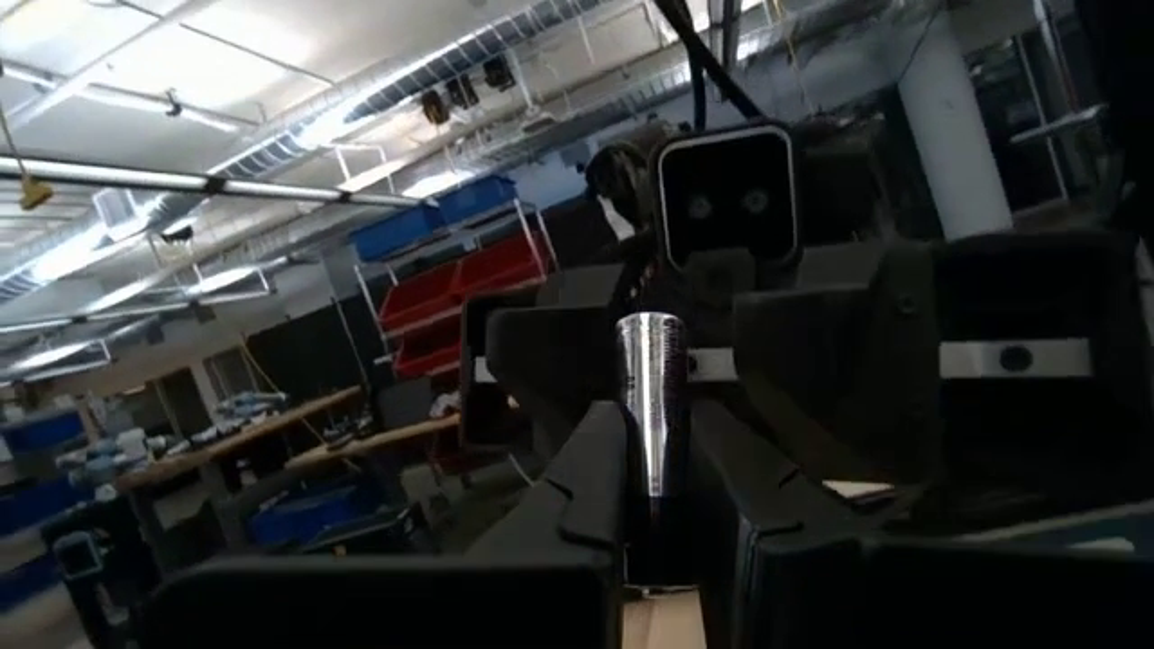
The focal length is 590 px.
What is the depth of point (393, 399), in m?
2.886
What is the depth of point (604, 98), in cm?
450.3
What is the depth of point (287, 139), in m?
3.931
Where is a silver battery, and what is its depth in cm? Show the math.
Pixel: (651, 332)
Endpoints: (649, 312), (663, 495)
Size in pixels = sqrt((663 - 649)^2 + (495 - 312)^2) = 184 px
True size: about 3.1 cm
Distance from the camera = focal length * true size / size in pixels = 590 * 3.1 / 184 = 9.9 cm
